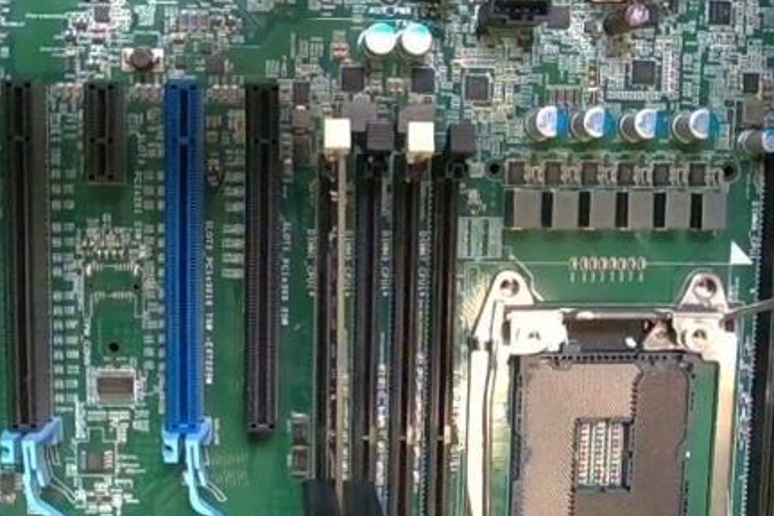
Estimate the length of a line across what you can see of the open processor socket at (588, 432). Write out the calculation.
True span ≈ 8.0 cm
Endpoints: (464, 429), (733, 437)
Span in the image = √((733 - 464)² + (437 - 429)²) = 269 px
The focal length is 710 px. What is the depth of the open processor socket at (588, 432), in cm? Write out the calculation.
Depth = focal length × true span / span in the image = 710 × 8.0 / 269 = 21.1 cm
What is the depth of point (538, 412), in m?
0.20
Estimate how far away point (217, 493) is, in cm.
19.7
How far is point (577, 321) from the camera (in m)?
0.20
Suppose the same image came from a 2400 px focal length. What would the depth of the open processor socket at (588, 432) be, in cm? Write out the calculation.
Depth = focal length × true span / span in the image = 2400 × 8.0 / 269 = 71.4 cm
